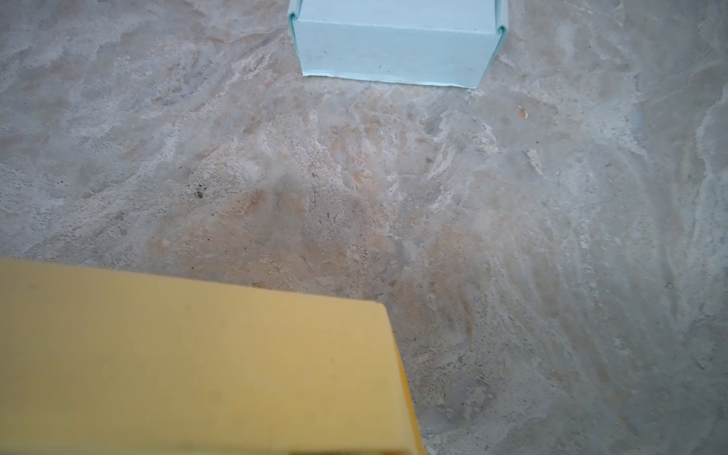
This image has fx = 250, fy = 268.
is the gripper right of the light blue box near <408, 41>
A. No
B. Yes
A
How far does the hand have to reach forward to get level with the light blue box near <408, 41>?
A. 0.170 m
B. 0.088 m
A
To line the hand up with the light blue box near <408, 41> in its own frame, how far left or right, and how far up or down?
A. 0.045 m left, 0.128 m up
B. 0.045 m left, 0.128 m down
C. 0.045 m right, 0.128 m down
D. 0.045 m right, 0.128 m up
D
